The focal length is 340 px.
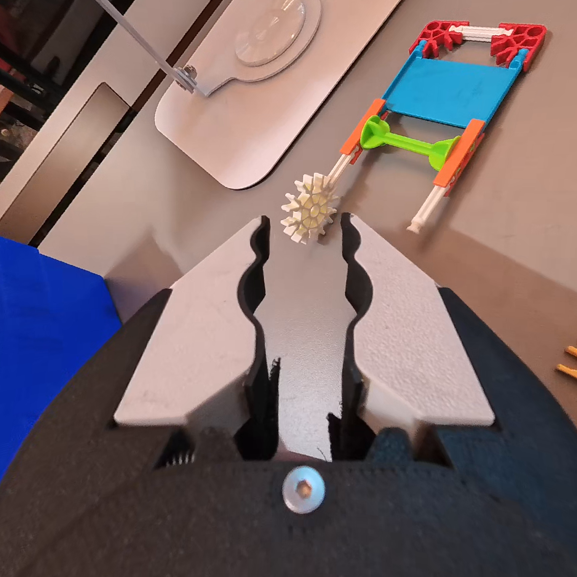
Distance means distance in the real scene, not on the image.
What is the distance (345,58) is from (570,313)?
19.4 cm

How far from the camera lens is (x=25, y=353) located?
0.594ft

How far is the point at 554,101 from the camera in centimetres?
14.4

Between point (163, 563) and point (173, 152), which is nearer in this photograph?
point (163, 563)

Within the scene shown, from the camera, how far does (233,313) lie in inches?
3.44

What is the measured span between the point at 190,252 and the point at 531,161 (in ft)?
0.69

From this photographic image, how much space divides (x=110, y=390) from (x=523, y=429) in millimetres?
78

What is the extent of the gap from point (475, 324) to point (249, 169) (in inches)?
7.41

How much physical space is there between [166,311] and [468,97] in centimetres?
17.4

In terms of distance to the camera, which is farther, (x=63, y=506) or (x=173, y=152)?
(x=173, y=152)

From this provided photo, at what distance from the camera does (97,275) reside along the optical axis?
0.28 metres

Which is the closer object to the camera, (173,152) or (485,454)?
(485,454)

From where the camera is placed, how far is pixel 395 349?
0.08m

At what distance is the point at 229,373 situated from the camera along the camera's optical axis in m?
0.07

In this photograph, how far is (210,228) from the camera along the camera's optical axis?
23.9 centimetres

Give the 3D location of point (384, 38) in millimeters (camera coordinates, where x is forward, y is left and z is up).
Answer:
(199, -62, 162)

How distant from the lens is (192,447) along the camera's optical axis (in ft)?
0.23

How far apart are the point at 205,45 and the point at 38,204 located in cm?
25.4

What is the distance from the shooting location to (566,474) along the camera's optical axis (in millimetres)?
56

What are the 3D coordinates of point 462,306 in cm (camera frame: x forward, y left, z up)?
(8.6, -4.5, -0.4)

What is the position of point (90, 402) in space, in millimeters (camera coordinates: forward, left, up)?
(70, 38, -21)
